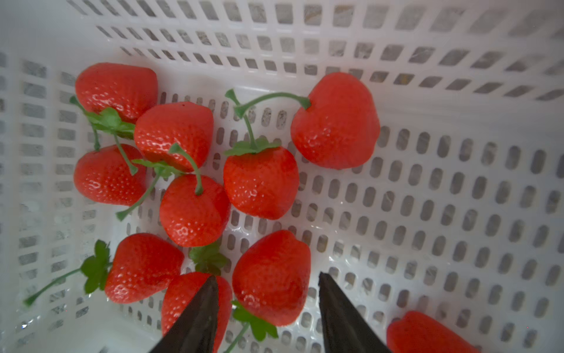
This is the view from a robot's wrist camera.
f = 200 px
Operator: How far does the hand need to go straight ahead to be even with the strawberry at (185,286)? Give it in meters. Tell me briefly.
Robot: Close to 0.009 m.
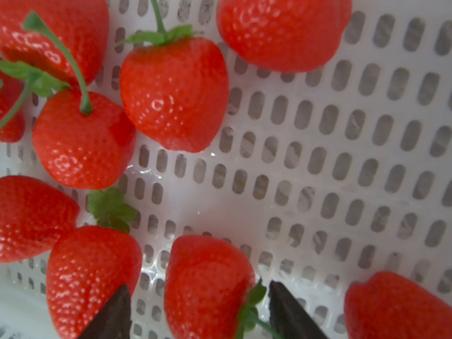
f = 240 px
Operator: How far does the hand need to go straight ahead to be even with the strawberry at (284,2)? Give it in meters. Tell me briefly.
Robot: Close to 0.013 m.
